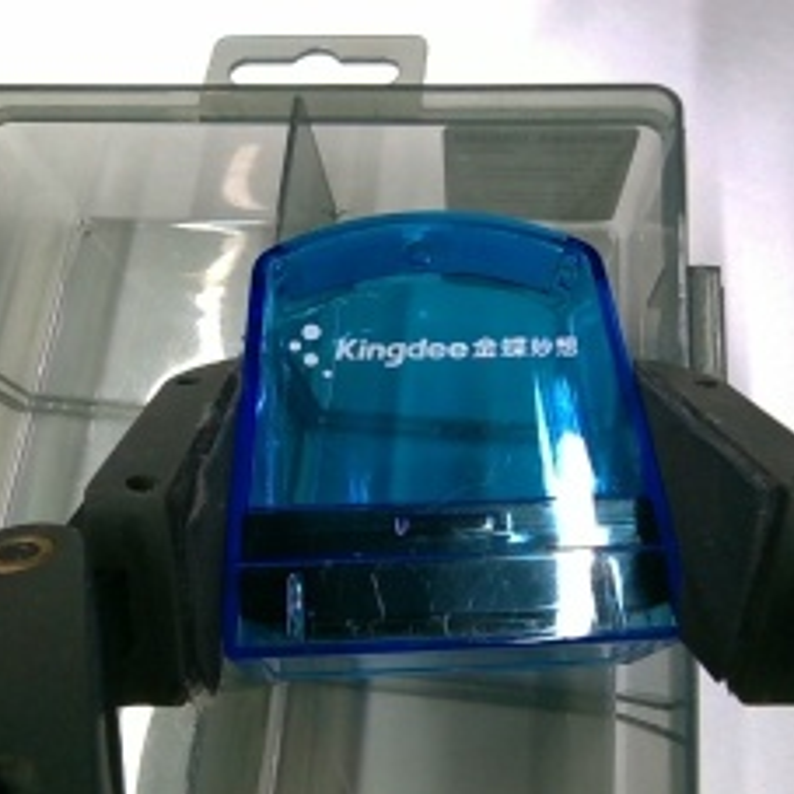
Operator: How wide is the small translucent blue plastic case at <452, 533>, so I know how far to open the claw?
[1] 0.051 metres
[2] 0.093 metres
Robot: [1] 0.051 metres
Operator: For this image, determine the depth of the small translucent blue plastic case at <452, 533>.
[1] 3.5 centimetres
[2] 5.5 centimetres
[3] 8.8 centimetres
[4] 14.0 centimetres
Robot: [3] 8.8 centimetres
